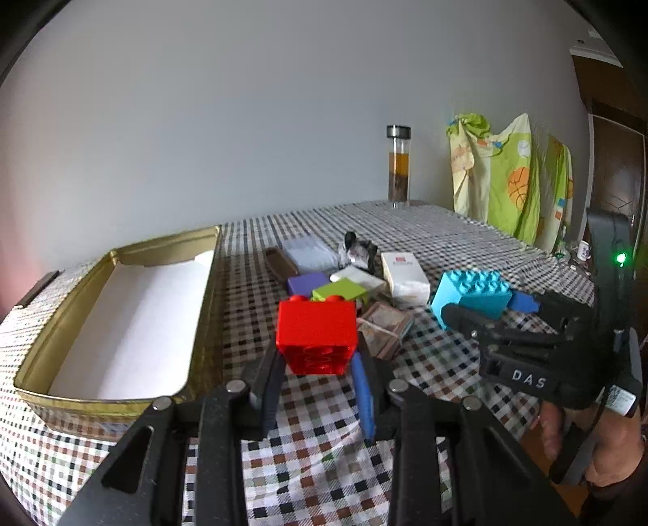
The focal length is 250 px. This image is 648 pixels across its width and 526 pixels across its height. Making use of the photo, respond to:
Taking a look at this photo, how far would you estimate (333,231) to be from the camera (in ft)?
1.446

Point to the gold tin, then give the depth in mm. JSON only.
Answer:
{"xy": [206, 308], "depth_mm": 165}

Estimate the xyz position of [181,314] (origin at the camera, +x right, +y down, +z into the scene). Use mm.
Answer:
(-141, 40, 228)

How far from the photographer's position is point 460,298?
160 mm

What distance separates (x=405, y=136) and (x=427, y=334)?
51.3cm

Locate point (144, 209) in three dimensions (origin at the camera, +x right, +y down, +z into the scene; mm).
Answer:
(-390, -151, 447)

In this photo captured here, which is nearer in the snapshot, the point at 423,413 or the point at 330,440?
the point at 423,413

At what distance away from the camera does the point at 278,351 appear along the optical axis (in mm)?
96

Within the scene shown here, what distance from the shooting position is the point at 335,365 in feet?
0.365

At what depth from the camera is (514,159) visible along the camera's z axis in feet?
1.842

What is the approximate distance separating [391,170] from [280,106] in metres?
0.314

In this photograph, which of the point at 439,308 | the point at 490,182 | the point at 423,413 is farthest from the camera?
the point at 490,182

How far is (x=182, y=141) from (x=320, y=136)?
12.45 inches

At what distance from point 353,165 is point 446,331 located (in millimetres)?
505

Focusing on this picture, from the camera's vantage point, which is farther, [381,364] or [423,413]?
[381,364]

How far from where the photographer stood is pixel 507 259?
32.3cm

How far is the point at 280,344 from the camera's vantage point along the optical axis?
0.089m

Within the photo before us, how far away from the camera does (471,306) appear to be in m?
0.165
